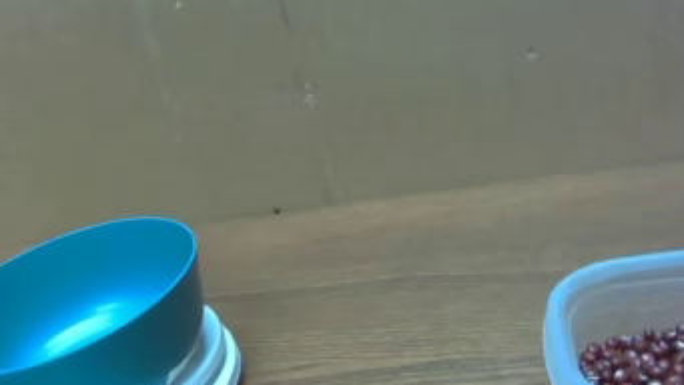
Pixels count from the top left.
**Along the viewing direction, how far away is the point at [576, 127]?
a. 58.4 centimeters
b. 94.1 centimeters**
a. 58.4 centimeters

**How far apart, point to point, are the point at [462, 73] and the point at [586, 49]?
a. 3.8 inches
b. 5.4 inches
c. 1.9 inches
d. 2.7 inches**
a. 3.8 inches

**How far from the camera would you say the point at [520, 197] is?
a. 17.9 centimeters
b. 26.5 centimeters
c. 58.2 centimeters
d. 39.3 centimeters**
c. 58.2 centimeters

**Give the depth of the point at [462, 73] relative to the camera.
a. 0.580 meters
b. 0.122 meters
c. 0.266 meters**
a. 0.580 meters

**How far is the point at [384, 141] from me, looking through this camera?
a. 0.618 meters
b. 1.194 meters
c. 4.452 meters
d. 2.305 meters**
a. 0.618 meters

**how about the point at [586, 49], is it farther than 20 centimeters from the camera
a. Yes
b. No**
a. Yes

